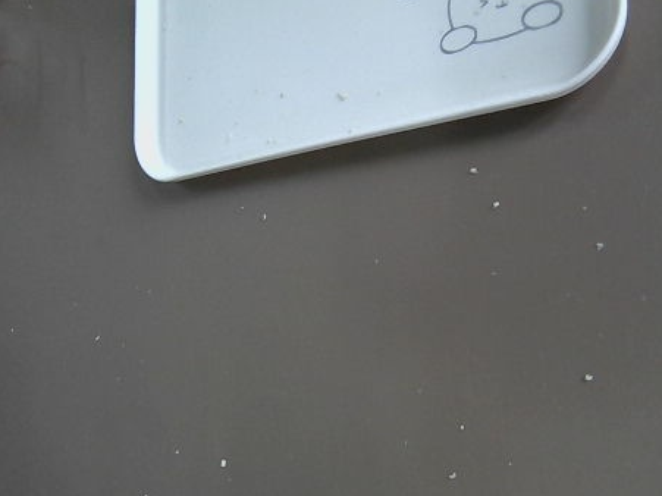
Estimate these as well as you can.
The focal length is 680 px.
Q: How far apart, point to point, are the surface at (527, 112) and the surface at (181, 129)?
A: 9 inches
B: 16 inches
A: A
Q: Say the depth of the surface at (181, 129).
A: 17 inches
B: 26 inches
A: A
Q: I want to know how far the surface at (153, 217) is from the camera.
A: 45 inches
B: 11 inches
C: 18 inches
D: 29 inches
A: C
